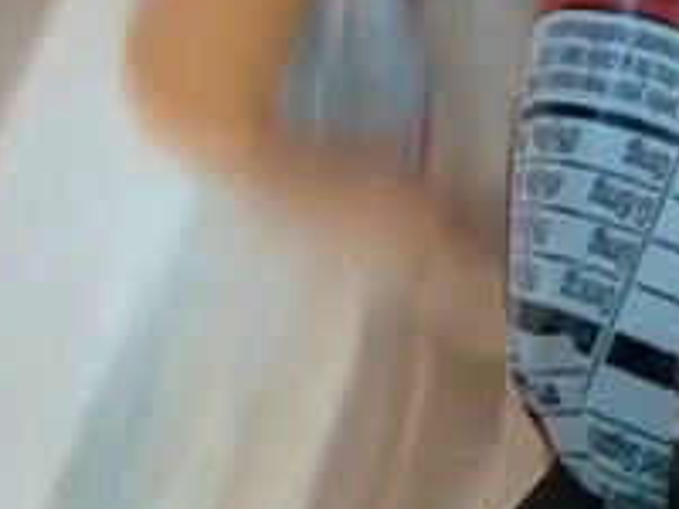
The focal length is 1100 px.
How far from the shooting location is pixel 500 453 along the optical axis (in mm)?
261

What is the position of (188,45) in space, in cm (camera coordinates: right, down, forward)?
(-3.4, -4.9, 27.2)

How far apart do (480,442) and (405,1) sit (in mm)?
104

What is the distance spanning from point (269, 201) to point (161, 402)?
0.05 m

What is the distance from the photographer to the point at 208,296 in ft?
0.88

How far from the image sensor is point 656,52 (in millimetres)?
101

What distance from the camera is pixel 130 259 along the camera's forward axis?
268 millimetres

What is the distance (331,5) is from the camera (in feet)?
0.80

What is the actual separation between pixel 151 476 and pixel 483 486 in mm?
78

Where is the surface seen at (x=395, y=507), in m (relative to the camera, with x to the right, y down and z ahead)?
(0.014, 0.061, 0.262)

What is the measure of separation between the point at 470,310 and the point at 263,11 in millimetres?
87

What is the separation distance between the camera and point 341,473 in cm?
26.3

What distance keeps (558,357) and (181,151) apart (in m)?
0.19

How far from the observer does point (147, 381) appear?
10.44 inches

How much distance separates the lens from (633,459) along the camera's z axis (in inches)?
3.52

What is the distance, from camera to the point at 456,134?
24.8cm

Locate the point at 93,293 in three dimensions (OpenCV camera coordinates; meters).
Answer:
(-0.055, 0.009, 0.267)
